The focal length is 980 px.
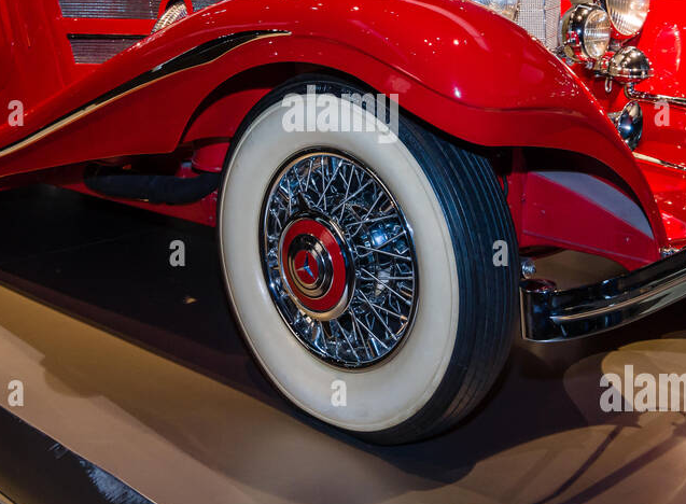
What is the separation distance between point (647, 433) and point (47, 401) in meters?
1.28

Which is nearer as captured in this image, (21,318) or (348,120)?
(348,120)

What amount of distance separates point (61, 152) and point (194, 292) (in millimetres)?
633

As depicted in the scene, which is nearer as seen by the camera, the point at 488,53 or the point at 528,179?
the point at 488,53

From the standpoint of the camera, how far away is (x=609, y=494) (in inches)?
70.4

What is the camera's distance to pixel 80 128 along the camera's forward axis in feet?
7.92

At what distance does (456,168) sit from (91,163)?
56.1 inches

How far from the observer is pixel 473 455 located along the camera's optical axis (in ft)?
6.35

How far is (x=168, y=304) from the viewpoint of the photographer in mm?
2832

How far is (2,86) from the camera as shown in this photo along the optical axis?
318 centimetres

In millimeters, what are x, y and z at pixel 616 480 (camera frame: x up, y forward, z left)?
(-417, 1838, -502)

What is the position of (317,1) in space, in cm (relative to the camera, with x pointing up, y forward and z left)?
(49, 186, 5)

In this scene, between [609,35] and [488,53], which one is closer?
[488,53]

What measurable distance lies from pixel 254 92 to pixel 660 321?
1.28 meters

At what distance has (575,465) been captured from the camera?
1889 mm

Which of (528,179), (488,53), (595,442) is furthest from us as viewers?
(528,179)

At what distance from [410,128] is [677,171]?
1166 millimetres

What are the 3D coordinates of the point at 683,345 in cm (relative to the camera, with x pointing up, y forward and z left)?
(-23, 252, -87)

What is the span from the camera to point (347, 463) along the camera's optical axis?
1919 millimetres

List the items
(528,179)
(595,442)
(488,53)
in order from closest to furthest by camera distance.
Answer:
(488,53)
(595,442)
(528,179)

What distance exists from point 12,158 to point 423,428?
1.46 metres

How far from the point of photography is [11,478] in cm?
211

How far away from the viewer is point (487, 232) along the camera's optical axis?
5.80 feet
